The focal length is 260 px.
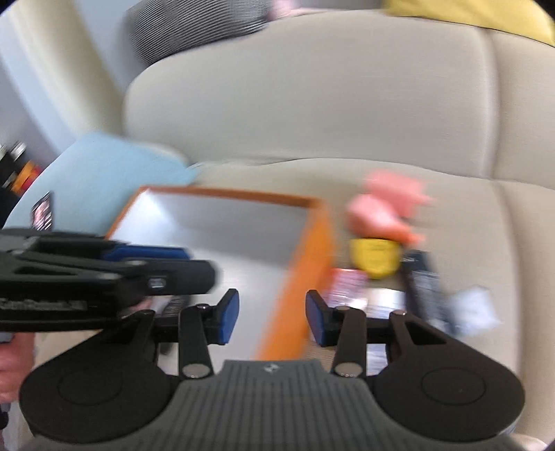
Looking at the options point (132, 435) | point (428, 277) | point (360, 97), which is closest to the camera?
point (132, 435)

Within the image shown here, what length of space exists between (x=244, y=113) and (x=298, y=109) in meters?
0.13

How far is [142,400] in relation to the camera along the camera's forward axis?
42 mm

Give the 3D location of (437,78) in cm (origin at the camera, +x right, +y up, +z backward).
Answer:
(27.5, 28.0, -33.0)

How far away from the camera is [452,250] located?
1.092 ft

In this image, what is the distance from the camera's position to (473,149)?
0.37m

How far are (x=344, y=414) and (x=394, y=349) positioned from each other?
37 millimetres

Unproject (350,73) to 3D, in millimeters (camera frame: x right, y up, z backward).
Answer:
(127, 300, -392)

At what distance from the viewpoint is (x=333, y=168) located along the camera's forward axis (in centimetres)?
49.5

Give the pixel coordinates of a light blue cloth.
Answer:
(103,166)

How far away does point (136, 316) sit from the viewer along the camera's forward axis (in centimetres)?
8.1

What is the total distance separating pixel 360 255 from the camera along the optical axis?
13.59 inches

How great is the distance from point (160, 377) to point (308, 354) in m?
0.28

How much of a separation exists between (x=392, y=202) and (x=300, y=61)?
1.050 feet

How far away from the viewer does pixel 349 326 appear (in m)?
0.08

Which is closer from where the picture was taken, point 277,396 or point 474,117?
point 277,396

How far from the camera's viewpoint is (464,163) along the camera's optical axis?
0.39 meters

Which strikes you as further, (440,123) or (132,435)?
(440,123)
